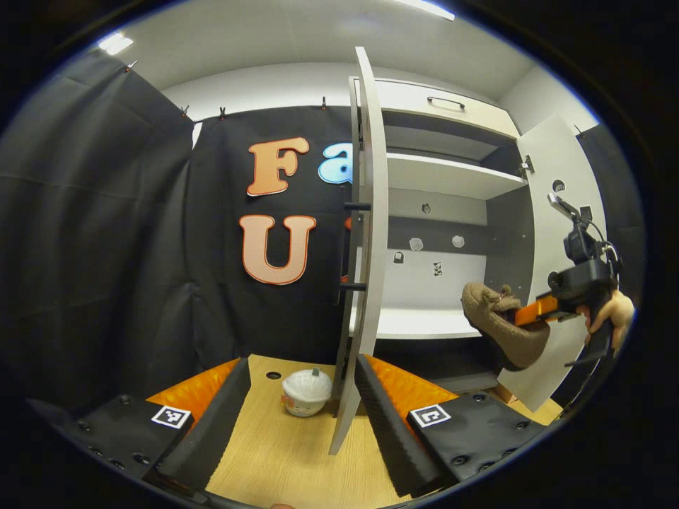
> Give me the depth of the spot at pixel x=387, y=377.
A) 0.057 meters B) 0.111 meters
B
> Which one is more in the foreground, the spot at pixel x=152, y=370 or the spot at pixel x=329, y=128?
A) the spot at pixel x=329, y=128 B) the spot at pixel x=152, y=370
B
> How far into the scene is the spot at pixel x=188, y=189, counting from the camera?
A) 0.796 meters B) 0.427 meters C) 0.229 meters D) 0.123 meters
A
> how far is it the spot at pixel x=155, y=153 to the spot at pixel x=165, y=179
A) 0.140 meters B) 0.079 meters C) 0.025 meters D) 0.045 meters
A
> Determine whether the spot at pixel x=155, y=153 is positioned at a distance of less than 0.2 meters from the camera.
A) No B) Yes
A
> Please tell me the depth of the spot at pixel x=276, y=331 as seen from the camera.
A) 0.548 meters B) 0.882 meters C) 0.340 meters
B
